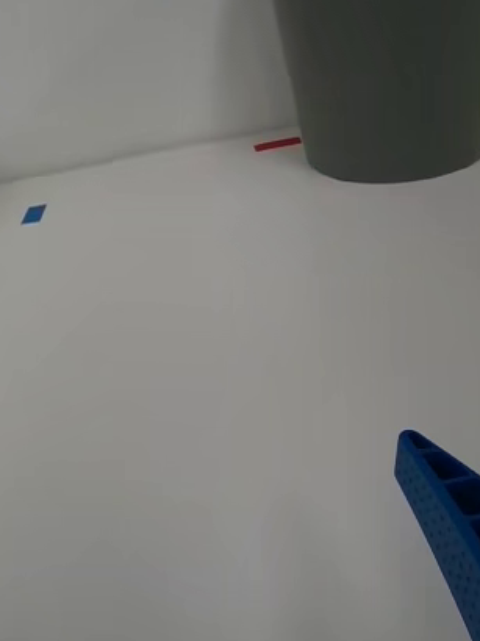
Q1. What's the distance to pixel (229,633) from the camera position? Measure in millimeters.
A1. 230 millimeters.

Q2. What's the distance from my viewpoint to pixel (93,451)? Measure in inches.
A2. 12.2 inches.

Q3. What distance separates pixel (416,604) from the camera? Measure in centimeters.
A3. 23.1 centimeters.

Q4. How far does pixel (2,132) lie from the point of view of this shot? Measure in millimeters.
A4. 620 millimeters.

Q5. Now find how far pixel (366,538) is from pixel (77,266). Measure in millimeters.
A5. 307 millimeters.

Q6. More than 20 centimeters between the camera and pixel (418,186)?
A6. Yes.

